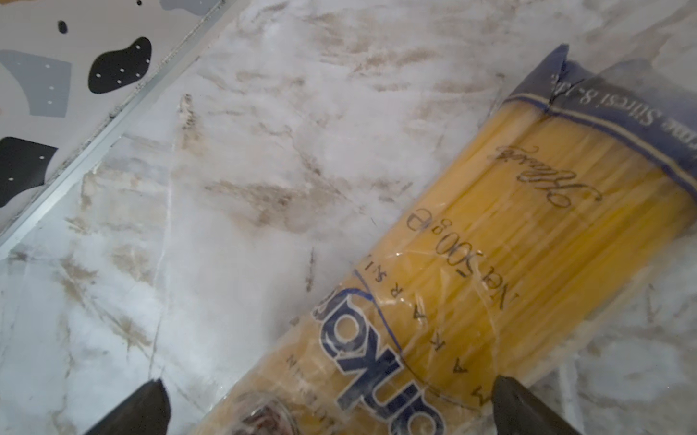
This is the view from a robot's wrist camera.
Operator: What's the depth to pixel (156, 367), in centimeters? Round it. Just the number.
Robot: 14
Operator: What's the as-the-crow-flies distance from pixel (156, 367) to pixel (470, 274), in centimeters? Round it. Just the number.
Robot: 14
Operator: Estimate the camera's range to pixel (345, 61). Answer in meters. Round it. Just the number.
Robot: 0.16
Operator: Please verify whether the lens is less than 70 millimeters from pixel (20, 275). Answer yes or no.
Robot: no
